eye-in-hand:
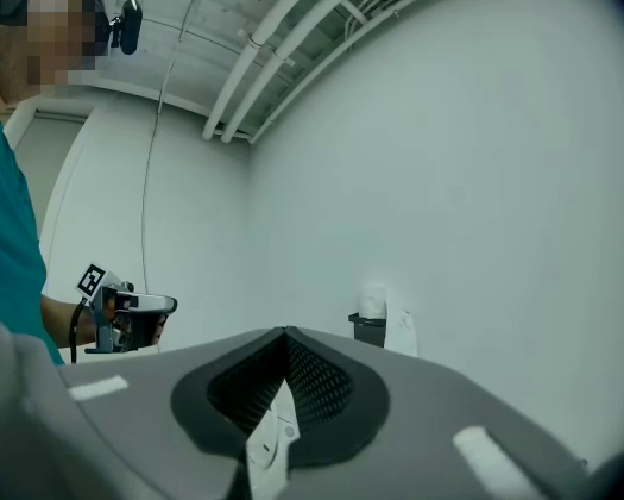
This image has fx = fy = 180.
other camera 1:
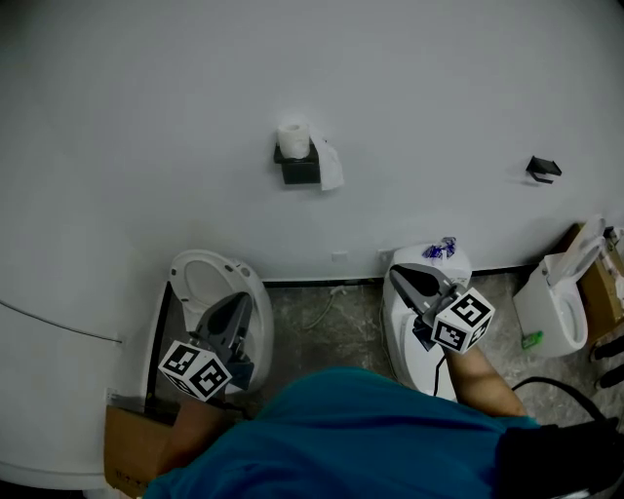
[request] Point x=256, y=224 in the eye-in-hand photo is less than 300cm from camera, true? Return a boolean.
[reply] true
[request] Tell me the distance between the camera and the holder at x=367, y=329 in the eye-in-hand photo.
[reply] approx. 54.5cm
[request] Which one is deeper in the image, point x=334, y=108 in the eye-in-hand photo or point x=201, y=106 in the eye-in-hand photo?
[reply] point x=201, y=106 in the eye-in-hand photo
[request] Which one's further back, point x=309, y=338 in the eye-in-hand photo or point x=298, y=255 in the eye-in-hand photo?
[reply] point x=298, y=255 in the eye-in-hand photo
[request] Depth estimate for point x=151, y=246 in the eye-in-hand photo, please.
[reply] approx. 91.0cm
